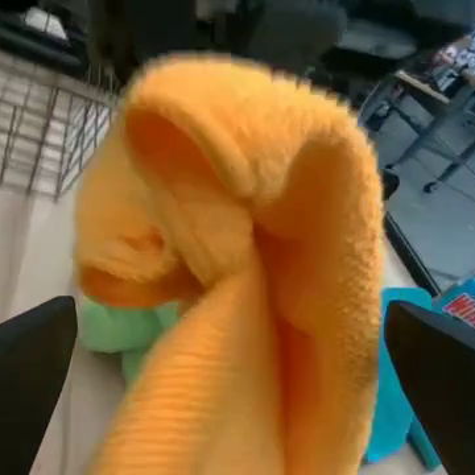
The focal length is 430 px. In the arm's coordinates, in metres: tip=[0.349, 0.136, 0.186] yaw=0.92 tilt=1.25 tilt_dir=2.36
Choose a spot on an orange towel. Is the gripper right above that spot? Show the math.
Orange towel: at (231, 203)
Spot straight below the gripper: (233, 312)
Gap right in the image: about -0.018 m
Gap up in the image: about -0.006 m, ignoring height (the point only appears above the landing spot because of the viewpoint)
Image right, in the arm's axes = (cos(yaw), sin(yaw)) = (cos(0.92), sin(0.92)) = (0.606, 0.796)
Image up, in the arm's axes = (-sin(yaw), cos(yaw)) = (-0.796, 0.606)
Move = gap right * image right + gap up * image up = -0.018 * (0.606, 0.796) + (-0.006) * (-0.796, 0.606) = (-0.006, -0.018) m
Goal = tip + move = (0.349, 0.136) + (-0.006, -0.018) = (0.343, 0.118) m
Length of the move = sqrt((-0.006)^2 + (-0.018)^2) = 0.019 m
Lined up (within 0.02 m)? 0.019 < 0.02, so yes
